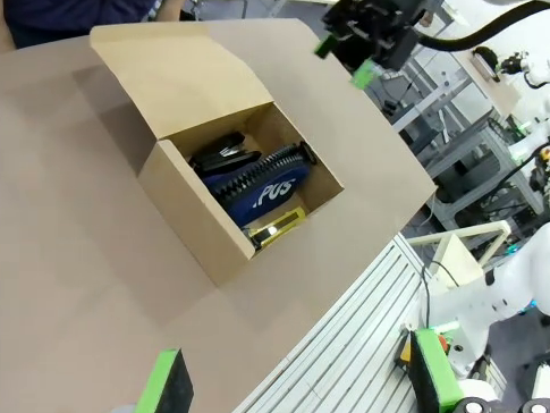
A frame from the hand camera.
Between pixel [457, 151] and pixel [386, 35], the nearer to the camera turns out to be pixel [386, 35].
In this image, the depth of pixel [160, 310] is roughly 0.46 metres.
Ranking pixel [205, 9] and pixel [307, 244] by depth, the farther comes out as pixel [205, 9].
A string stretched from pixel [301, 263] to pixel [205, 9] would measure 2.03 metres.
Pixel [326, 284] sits 0.63 metres from the camera.
